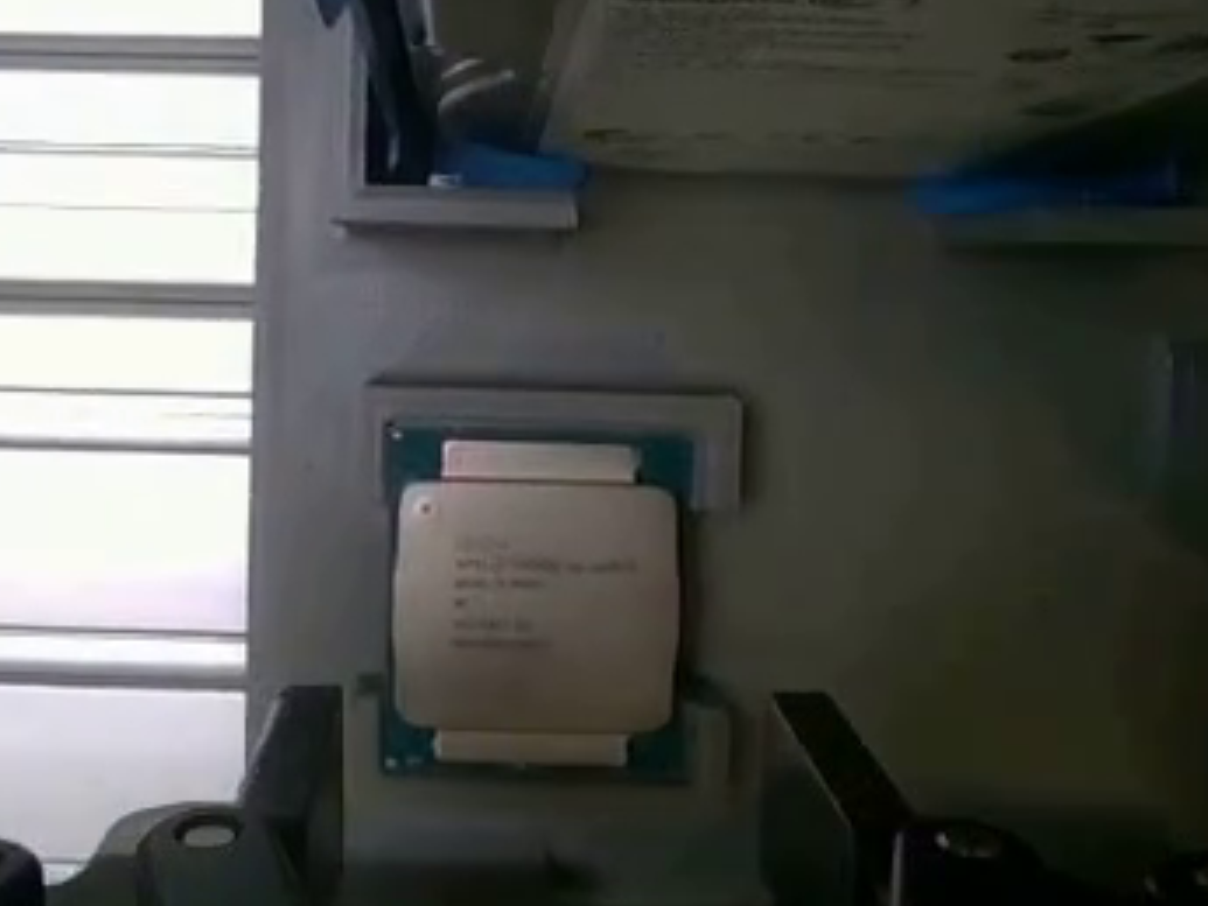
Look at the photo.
How broad is the small silver-topped square cpu at (537, 589)?
Options: 24 mm | 42 mm
Answer: 42 mm
